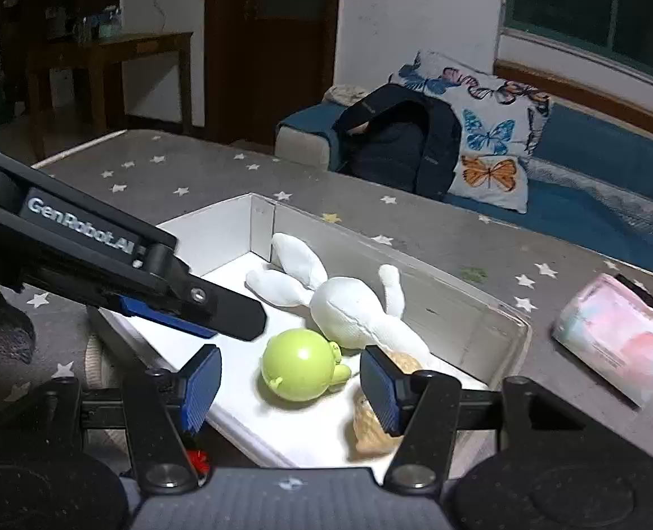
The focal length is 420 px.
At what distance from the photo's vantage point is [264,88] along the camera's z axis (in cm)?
245.0

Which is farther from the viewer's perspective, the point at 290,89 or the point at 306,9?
the point at 290,89

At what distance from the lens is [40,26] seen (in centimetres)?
300.7

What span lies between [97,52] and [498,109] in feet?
6.332

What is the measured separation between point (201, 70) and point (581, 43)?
2.339 m

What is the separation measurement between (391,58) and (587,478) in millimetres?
2099

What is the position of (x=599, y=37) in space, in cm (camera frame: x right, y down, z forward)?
(165.0, -130.6, 180.7)

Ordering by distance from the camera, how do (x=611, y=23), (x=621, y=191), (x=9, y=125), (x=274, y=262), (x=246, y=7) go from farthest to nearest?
(x=9, y=125)
(x=246, y=7)
(x=611, y=23)
(x=621, y=191)
(x=274, y=262)

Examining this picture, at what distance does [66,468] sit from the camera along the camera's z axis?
51 mm

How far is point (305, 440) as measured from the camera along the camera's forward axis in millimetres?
257

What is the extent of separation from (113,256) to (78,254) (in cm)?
1.1

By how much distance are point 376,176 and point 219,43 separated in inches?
62.98

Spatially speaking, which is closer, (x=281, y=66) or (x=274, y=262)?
(x=274, y=262)

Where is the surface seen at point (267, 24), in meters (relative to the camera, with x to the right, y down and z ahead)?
(-0.337, -1.467, 2.236)

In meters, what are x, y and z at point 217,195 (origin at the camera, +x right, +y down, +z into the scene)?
(-0.146, -0.094, 0.547)

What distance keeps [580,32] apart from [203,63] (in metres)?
2.308

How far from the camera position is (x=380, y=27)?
1797 mm

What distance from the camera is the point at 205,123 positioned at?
8.198 feet

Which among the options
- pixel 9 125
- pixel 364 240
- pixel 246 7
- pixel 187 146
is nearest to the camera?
pixel 364 240

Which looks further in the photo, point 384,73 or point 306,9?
point 306,9

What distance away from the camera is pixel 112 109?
108.57 inches

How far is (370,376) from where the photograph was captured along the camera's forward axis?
120 millimetres

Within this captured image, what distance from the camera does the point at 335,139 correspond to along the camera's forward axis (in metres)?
1.306
